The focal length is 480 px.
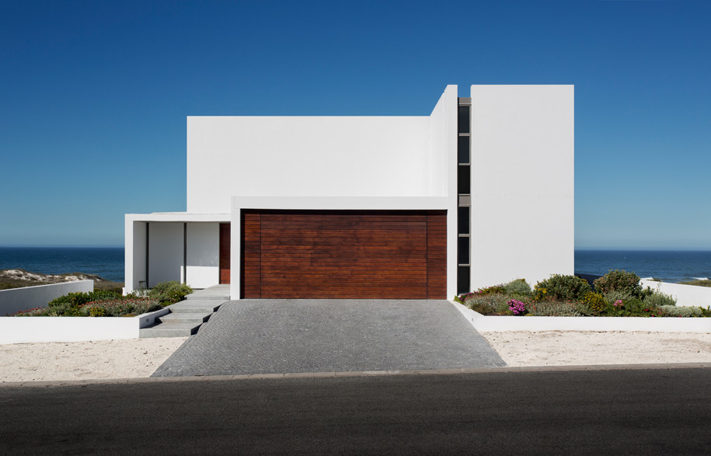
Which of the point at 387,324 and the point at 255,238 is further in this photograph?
the point at 255,238

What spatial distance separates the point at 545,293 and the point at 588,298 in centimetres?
97

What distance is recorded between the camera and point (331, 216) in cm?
1341

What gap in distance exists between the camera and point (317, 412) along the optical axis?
590 centimetres

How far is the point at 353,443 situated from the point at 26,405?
456cm

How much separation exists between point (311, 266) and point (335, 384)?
625cm

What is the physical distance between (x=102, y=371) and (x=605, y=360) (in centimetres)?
861

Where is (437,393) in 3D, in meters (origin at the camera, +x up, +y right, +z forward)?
(-2.31, 1.14, 6.68)

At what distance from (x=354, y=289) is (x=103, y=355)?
6.40 meters

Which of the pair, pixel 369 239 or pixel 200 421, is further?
pixel 369 239

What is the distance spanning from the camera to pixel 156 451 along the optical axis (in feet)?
15.6

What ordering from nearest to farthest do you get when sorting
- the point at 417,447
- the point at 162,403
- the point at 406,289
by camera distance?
the point at 417,447 → the point at 162,403 → the point at 406,289

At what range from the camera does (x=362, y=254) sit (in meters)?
13.3

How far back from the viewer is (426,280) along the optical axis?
13250mm

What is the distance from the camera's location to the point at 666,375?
7.47 m

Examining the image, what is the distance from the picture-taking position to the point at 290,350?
9.02 meters

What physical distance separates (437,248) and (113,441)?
9.77 metres

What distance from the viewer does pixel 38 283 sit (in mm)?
32719

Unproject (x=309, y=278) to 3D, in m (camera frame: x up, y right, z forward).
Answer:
(-1.40, -1.27, 13.23)

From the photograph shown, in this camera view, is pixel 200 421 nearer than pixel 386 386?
Yes

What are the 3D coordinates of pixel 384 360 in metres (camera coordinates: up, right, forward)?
(-2.35, 0.51, 8.48)

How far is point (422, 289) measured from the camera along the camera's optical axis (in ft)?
43.4

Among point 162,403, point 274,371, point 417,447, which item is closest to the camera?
point 417,447
